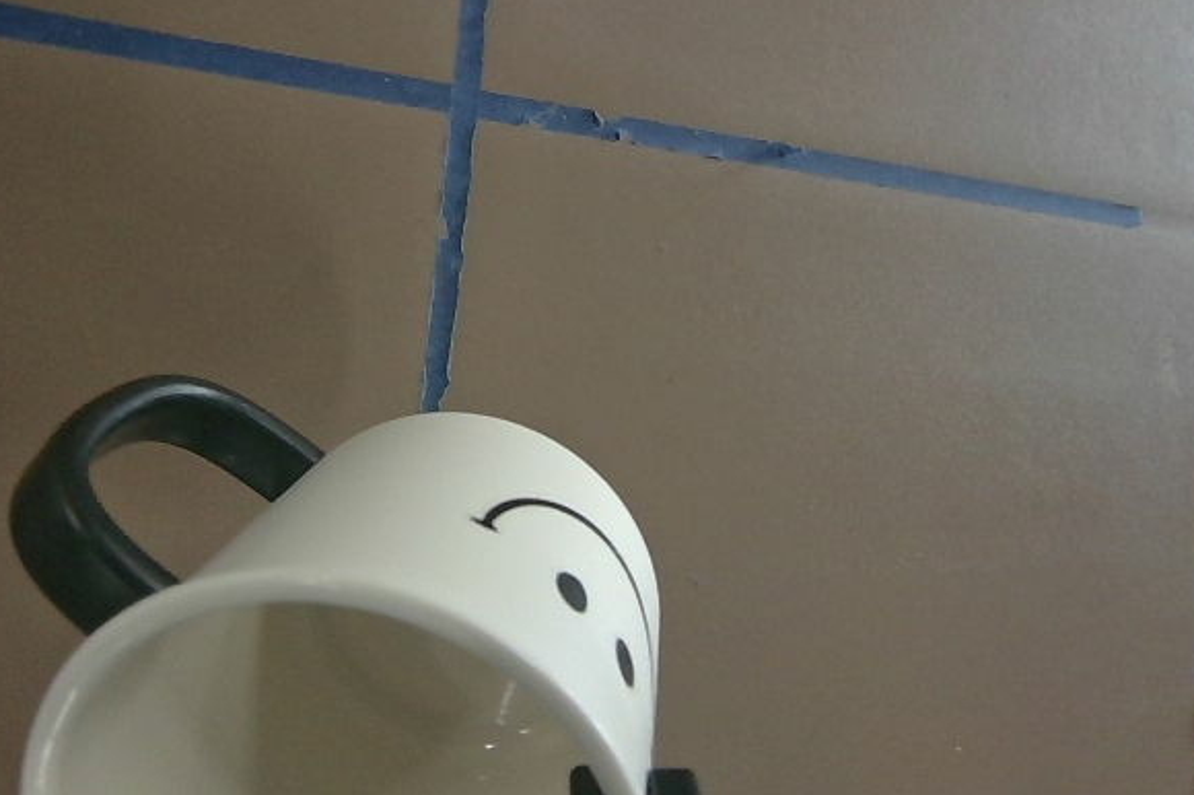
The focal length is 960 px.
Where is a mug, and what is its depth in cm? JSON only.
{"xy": [431, 623], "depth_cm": 12.4}
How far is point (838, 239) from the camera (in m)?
0.380
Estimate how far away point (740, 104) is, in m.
0.363
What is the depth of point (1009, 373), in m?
0.412
